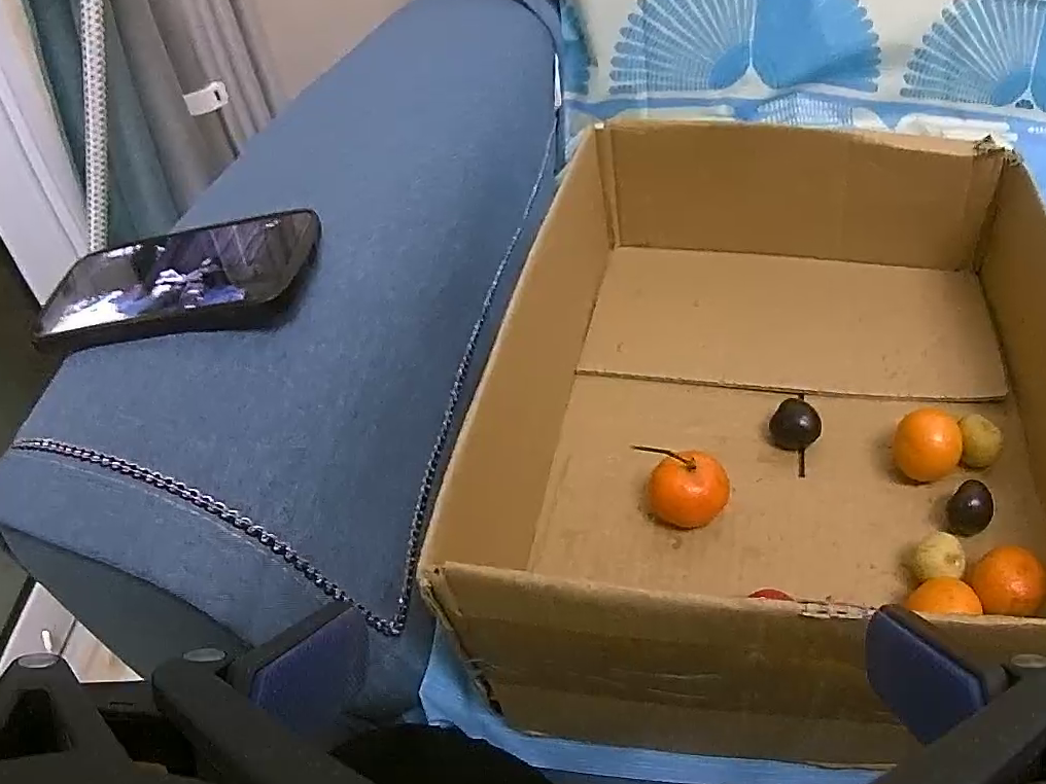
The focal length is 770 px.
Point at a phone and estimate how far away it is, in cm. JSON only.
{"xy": [181, 279], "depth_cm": 32.3}
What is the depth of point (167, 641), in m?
0.277
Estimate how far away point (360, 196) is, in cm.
40.4
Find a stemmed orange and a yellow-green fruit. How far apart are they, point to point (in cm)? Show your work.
Stemmed orange: pixel (688, 490), depth ≈ 36.3 cm
Yellow-green fruit: pixel (981, 440), depth ≈ 37.6 cm
Offset in the image plane ≈ 16.1 cm
Depth offset = 37.6 − 36.3 = 1.3 cm
Distance = √(offset in the image plane² + depth offset²) = √(16.1² + 1.3²) = 16.2 cm
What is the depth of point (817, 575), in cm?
35.5
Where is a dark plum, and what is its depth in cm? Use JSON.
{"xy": [794, 425], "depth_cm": 40.5}
